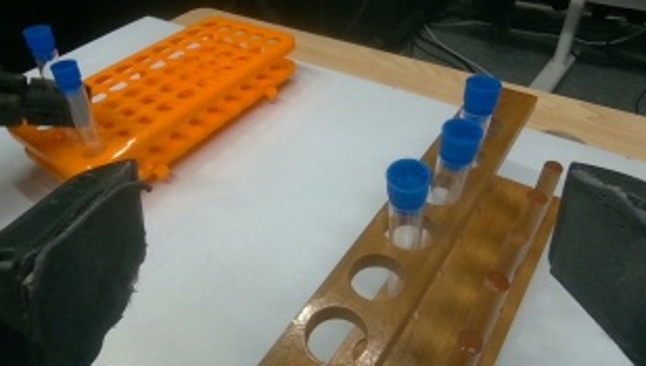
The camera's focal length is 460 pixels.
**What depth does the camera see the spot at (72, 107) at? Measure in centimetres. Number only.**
28.9

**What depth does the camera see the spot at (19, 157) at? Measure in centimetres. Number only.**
39.7

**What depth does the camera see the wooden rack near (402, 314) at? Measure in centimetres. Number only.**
17.4

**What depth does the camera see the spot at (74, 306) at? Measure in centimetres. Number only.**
6.8

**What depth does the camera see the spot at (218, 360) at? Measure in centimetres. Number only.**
25.3

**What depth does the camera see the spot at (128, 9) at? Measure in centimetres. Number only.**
130.3

